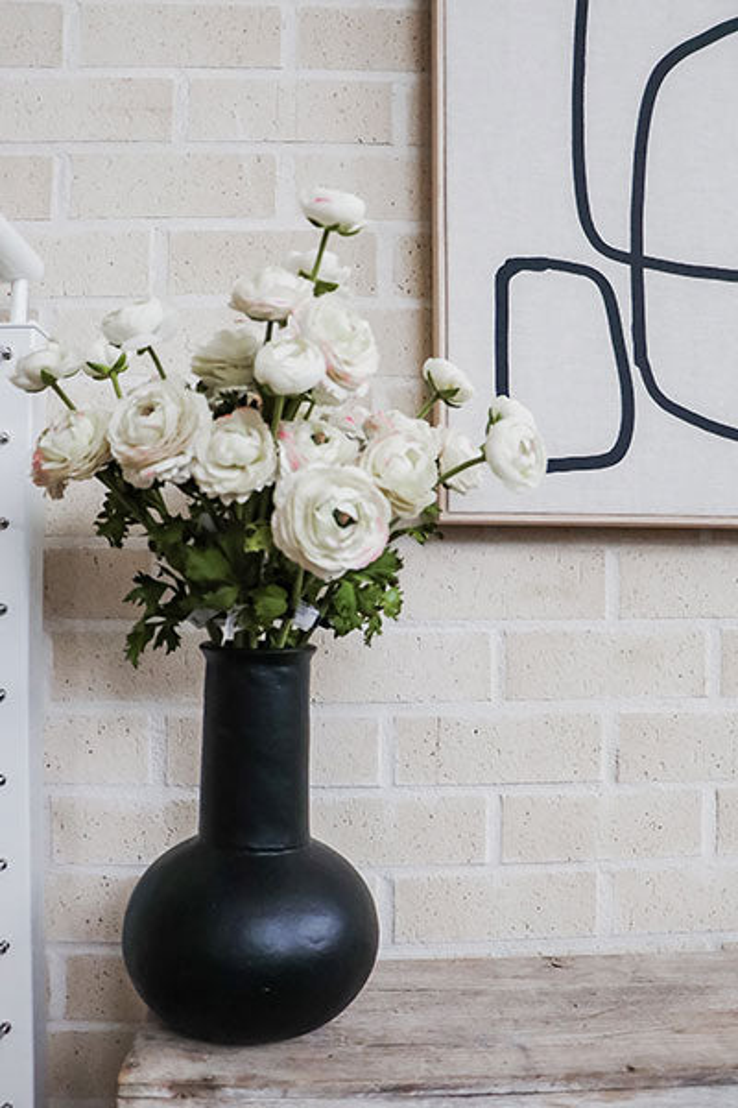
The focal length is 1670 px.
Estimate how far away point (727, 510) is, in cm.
191.2
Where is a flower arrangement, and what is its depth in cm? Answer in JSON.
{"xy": [268, 455], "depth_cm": 150.0}
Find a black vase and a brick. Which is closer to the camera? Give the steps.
Black vase: at (253, 876), depth ~ 158.3 cm
Brick: at (255, 253), depth ~ 189.6 cm
Compare the depths: 158.3 < 189.6
Answer: black vase
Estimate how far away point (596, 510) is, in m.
1.89
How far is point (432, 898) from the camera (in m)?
1.89
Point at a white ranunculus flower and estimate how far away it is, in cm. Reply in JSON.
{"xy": [331, 519], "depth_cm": 144.5}
